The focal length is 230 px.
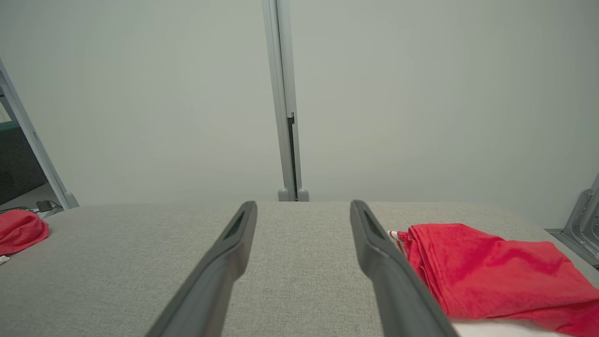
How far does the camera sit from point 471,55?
23.80 inches

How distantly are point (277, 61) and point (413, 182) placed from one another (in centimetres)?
56.3

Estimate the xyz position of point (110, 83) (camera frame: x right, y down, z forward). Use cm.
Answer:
(-61.4, -27.7, 75.6)

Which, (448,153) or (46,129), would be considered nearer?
(448,153)

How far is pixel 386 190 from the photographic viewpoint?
0.774 metres

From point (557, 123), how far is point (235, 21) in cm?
94.2

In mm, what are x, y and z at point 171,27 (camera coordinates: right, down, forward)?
(-362, -398, 674)

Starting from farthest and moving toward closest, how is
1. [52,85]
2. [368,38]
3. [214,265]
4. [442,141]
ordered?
1. [52,85]
2. [442,141]
3. [368,38]
4. [214,265]

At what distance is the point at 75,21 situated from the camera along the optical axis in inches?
27.33

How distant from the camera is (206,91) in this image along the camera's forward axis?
73.2 cm

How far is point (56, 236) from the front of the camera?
1.351 ft

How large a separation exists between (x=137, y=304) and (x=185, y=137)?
0.638 m

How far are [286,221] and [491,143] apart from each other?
0.670 metres

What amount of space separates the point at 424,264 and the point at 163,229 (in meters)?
0.411

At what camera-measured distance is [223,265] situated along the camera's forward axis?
0.070 metres

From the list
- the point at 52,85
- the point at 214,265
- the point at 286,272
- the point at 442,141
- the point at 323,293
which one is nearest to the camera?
the point at 214,265

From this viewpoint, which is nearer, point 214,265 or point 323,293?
point 214,265

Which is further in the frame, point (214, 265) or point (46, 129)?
point (46, 129)

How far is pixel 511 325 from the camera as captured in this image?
19.9 centimetres

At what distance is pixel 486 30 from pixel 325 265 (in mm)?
702

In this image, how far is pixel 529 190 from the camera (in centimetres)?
70.8

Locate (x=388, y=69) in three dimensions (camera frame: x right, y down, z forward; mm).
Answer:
(240, -268, 643)

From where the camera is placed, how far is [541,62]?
58.5cm
